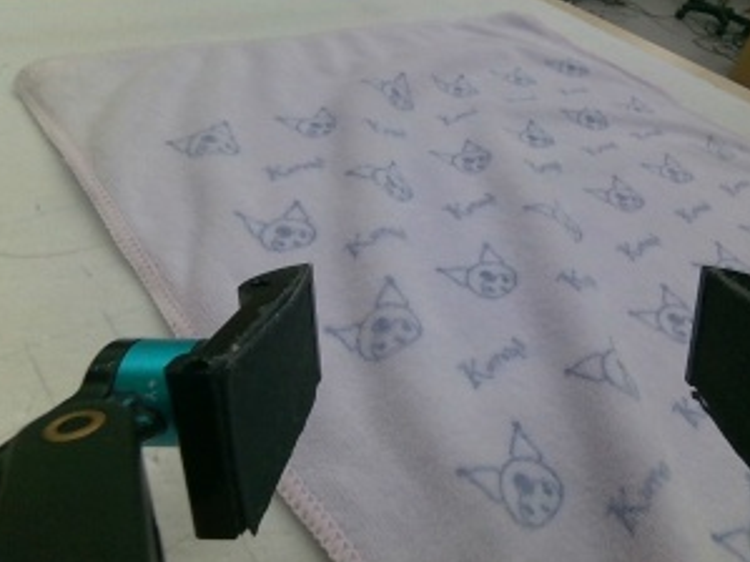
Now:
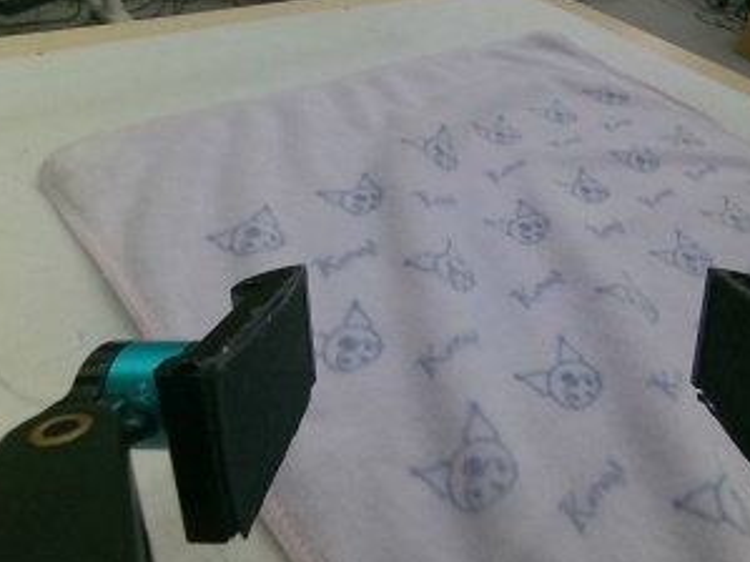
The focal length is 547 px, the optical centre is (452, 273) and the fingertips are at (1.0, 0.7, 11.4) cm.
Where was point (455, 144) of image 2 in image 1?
[412, 90]
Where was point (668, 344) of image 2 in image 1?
[588, 260]
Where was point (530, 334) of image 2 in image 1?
[457, 239]
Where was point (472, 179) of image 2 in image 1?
[425, 120]
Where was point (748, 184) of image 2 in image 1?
[691, 146]
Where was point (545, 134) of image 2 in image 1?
[502, 92]
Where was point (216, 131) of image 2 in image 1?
[188, 62]
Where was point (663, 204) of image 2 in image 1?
[604, 154]
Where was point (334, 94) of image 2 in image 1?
[305, 44]
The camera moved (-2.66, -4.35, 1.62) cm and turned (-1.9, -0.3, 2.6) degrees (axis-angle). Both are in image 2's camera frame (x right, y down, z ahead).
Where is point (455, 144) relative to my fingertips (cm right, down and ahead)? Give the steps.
Match in image 1: (412, 90)
Lens distortion: small
Corrected for the turn = (412, 90) rotated by (1.9, 0.3, -2.6) degrees = (406, 72)
Disparity in y = 72 - 144 = -72 px
Pixels from centre = 72 - 273 = -201 px
Depth = (focal length × move down - pixels from centre × move ahead) / disparity = (547 × (-4.35) - (-201) × 1.62) / (-72) = (-2379.45 - (-325.62)) / (-72) = -2053.83 / (-72) = 28.5 cm
Right of the camera = (x - centre x) × depth / focal length = (455 - 452) × 28.5 / 547 = 0.2 cm
Down from the camera = (y - centre y) × depth / focal length = (144 - 273) × 28.5 / 547 = -6.7 cm
Offset = (right, down, depth) - fingertips = (0.2, -6.7, 28.5) - (1.0, 0.7, 11.4) = (-0.8, -7.4, 17.1) cm
Between the fingers? no
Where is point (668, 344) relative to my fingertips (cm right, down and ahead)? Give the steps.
Match in image 1: (588, 260)
Lens distortion: small
Corrected for the turn = (588, 260) rotated by (1.9, 0.3, -2.6) degrees = (590, 236)
Disparity in y = 236 - 344 = -108 px
Pixels from centre = 236 - 273 = -37 px
Depth = (focal length × move down - pixels from centre × move ahead) / disparity = (547 × (-4.35) - (-37) × 1.62) / (-108) = (-2379.45 - (-59.94)) / (-108) = -2319.51 / (-108) = 21.5 cm
Right of the camera = (x - centre x) × depth / focal length = (668 - 452) × 21.5 / 547 = 8.5 cm
Down from the camera = (y - centre y) × depth / focal length = (344 - 273) × 21.5 / 547 = 2.8 cm
Offset = (right, down, depth) - fingertips = (8.5, 2.8, 21.5) - (1.0, 0.7, 11.4) = (7.5, 2.1, 10.1) cm
Between the fingers? no
